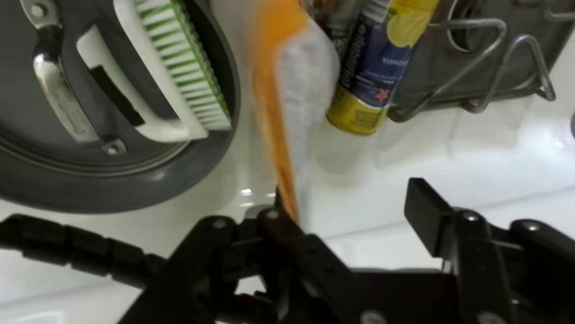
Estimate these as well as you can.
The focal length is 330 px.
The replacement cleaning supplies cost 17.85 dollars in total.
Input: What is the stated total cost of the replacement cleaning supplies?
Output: The stated total cost is 17.85 dollars.
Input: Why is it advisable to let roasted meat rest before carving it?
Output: Resting allows the meat to retain more of its juices when it is carved.
Input: Tell me if the spot at pixel <109, 15> is beyond 40 cm from the camera.
Output: no
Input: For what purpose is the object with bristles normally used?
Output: Scrubbing and cleaning surfaces
Input: What is the distance between the camera and the spot at pixel <304, 276>? (in centimetres) Answer in a sentence.
Output: It's roughly 8.7 cm from the lens.
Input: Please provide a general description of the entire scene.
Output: The photograph looks down on a glossy white surface, with a dark grey pan holding a green-and-white brush on the left and a yellow-and-blue can beside a metal wire rack at the upper right. Black gripper parts occupy the lower portion of the view, and a blurred orange-and-white item appears near the centre.
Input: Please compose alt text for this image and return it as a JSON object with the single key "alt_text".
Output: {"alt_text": "A black gripper above a glossy white surface with a pan, a brush, a can and a wire rack."}
Input: depth from camera for the green-and-white brush at <179, 62>
(in centimetres) Tell me briefly.
Output: About 19.2 cm from the camera.
Input: From where the camera sits, does the grey pan at <112, 175> lie nearer than the spot at pixel <273, 240>?
Output: no
